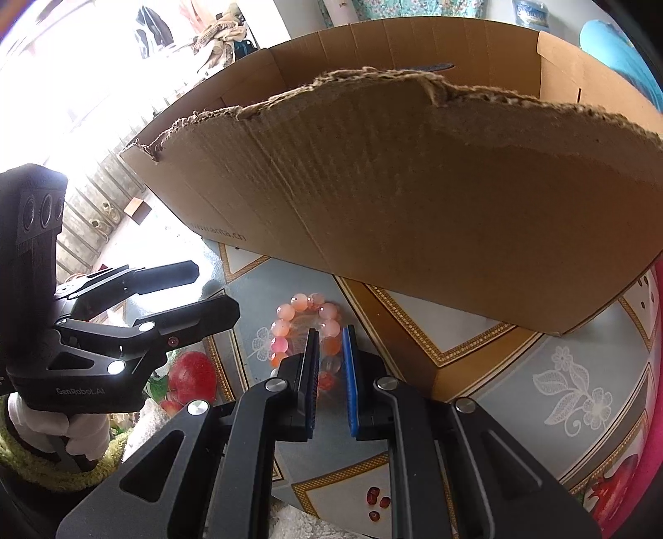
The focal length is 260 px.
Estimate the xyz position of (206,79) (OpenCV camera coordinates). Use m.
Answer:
(-0.116, -0.185, 0.168)

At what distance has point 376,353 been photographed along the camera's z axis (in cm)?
12.1

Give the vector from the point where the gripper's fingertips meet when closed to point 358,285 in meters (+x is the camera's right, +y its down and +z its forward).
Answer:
(0.016, -0.030, 0.014)

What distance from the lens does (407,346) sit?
0.387 ft

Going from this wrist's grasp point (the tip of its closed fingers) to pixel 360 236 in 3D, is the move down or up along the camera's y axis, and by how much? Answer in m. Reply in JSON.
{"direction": "up", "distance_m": 0.052}

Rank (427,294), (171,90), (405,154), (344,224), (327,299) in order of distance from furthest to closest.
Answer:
(171,90)
(327,299)
(427,294)
(344,224)
(405,154)

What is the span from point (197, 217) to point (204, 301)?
8.0 centimetres

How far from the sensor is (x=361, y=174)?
0.069 metres

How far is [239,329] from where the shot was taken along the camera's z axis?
0.154 meters

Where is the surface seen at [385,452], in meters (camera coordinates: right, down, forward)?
(0.026, 0.082, 0.094)

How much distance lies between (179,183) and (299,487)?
0.592ft

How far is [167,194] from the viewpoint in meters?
0.156

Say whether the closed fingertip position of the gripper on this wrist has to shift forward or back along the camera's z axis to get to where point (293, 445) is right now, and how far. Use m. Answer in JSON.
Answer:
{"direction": "back", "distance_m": 0.022}

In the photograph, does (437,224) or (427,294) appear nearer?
(437,224)

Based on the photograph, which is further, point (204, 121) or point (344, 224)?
point (344, 224)

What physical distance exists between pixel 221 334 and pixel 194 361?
0.029m

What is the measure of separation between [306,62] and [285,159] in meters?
0.246

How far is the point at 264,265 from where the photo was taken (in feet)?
0.570

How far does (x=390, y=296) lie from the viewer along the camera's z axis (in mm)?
134

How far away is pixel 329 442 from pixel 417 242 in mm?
99

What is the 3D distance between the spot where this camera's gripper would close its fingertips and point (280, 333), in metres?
0.028

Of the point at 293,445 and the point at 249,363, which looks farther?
the point at 249,363

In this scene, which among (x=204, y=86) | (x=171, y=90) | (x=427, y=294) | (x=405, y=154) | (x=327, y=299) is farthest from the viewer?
(x=171, y=90)

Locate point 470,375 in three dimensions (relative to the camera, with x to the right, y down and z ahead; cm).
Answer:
(6.7, 4.7, 10.0)

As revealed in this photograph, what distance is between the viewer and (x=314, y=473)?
97 millimetres

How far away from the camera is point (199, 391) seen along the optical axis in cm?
13.8

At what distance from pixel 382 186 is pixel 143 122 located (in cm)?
270.4
